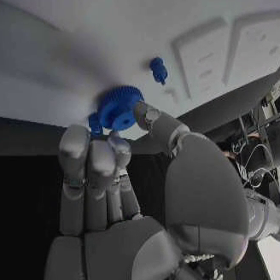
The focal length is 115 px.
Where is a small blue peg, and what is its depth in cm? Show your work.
Position in the image: (160, 69)
Endpoints: (154, 58), (163, 85)
Apparent size = √((163 - 154)² + (85 - 58)²) = 28 px
True size ≈ 2.3 cm
Depth = focal length × true size / apparent size = 115 × 2.3 / 28 = 9.4 cm
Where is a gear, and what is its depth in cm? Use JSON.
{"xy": [118, 107], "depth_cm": 12.2}
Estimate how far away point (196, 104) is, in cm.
21.2
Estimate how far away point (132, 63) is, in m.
0.093
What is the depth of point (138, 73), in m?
0.107
